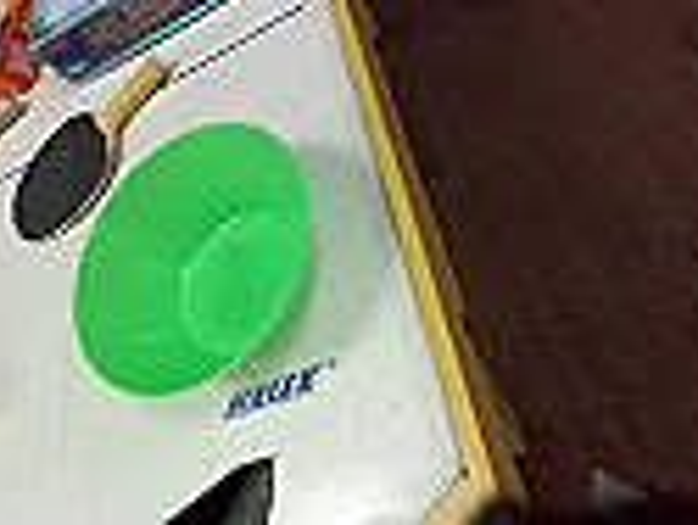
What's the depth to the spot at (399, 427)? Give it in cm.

31.2

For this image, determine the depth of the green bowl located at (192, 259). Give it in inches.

17.2

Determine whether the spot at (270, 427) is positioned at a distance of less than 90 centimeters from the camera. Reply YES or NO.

YES

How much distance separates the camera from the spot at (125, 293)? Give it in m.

0.404

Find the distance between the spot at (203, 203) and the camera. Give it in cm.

41.8

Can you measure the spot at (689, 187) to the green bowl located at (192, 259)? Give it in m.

0.999

